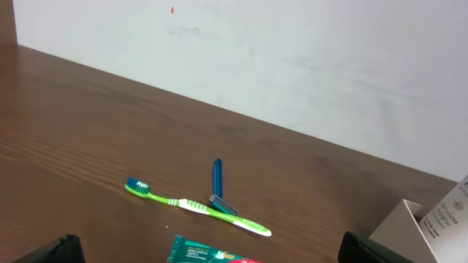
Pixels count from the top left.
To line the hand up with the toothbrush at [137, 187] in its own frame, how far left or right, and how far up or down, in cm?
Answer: 8.1 centimeters to the left, 11.2 centimeters down.
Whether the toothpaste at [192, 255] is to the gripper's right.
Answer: No.
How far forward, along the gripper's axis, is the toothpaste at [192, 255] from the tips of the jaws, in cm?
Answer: 12.5 centimeters.
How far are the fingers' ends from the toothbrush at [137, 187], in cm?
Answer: 24.7 centimeters.
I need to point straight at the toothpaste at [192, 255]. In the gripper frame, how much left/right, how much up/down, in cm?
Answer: 1.2 centimeters to the left, 13.8 centimeters down.
